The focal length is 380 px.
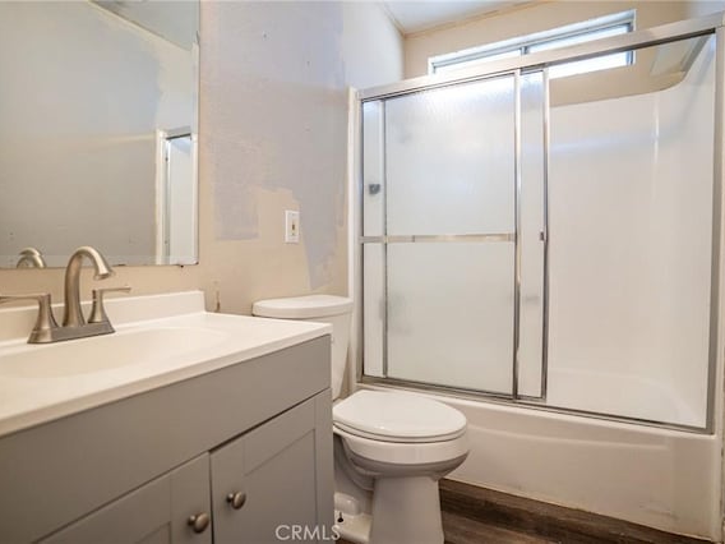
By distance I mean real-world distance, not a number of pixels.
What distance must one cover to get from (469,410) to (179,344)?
4.21ft

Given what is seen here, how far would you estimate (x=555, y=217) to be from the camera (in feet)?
7.67

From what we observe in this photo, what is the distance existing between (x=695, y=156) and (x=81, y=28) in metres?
2.40

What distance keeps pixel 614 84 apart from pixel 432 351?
1842mm

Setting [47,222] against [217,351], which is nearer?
[217,351]

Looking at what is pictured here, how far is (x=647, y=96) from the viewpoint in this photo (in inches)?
83.6

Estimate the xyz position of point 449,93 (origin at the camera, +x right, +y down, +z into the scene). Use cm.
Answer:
(43, -88, 189)

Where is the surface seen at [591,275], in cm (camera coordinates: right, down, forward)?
(136, 2, 225)

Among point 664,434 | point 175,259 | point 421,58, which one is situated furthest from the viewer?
point 421,58

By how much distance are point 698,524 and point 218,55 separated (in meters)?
2.31

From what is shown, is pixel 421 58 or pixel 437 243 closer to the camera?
pixel 437 243

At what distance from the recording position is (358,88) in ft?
6.61

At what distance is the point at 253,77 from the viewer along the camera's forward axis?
1.32m

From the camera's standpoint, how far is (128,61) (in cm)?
98

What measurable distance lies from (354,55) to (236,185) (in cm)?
116

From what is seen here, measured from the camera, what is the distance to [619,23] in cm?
221

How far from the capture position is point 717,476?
1.34m

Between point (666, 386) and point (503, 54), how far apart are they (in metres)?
2.21

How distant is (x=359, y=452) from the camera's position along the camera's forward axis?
118 centimetres

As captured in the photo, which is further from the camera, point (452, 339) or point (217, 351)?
point (452, 339)

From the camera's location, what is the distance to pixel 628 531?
1.38m

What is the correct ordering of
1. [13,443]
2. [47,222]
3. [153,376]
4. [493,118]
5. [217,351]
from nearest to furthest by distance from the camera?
[13,443]
[153,376]
[217,351]
[47,222]
[493,118]

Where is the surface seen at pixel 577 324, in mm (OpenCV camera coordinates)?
(1301, 321, 2297)
